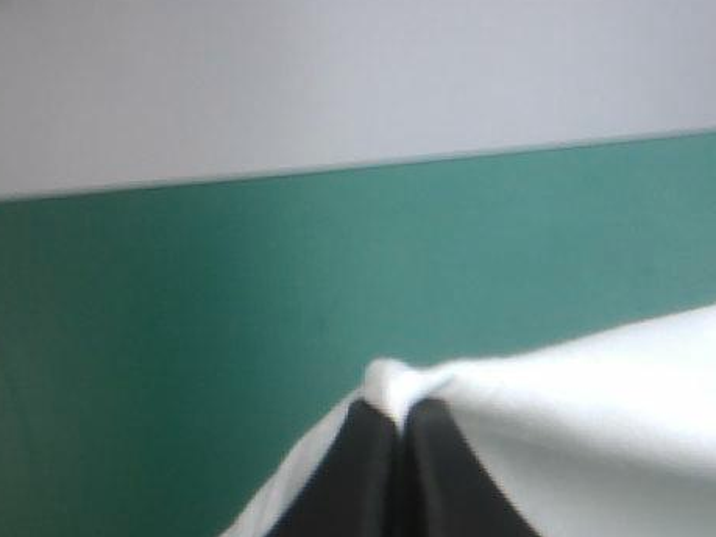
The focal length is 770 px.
Between point (258, 214) and point (485, 536), the one lying at greater depth is point (258, 214).
Point (652, 225) lies at roughly 56.1 cm from the camera.
Point (512, 163) has a depth from the camera of 59.1 cm.
The real-world distance between point (31, 281) and point (512, 163) is approximately 35.6 cm.
